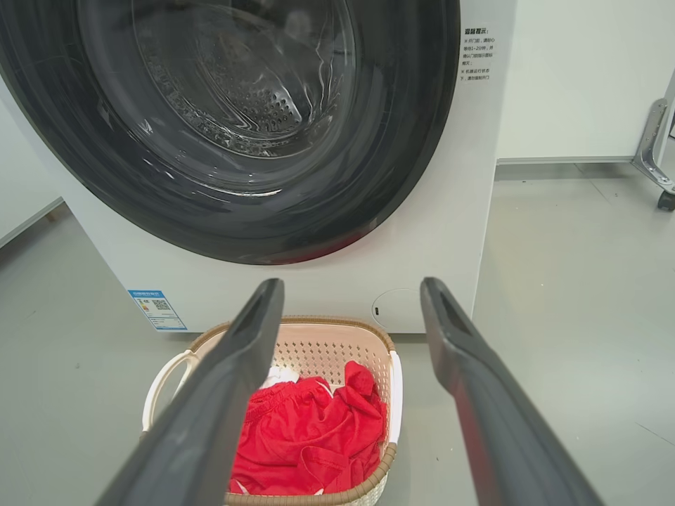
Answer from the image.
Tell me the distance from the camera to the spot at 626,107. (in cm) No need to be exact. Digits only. 89
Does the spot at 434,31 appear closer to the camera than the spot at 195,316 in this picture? yep
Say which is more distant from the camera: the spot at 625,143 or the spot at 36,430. spot at 625,143
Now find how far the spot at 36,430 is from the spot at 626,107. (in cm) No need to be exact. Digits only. 153
